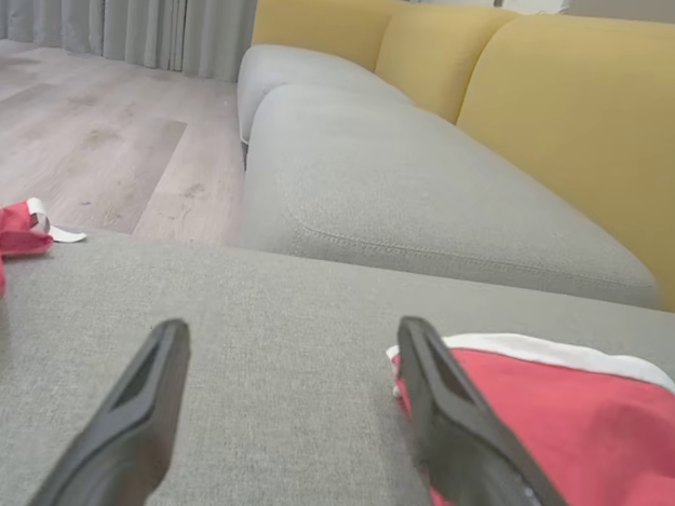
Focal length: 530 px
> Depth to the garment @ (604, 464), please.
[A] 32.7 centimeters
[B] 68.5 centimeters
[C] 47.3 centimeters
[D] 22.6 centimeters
D
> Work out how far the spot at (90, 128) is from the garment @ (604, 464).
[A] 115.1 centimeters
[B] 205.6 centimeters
B
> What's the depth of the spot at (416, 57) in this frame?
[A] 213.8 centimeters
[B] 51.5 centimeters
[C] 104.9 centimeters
A
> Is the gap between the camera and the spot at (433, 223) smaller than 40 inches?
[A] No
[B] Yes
B
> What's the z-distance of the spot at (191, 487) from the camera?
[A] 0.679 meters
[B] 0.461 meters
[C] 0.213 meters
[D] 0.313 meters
C
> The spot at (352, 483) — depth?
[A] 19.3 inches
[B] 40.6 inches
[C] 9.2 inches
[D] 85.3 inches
C
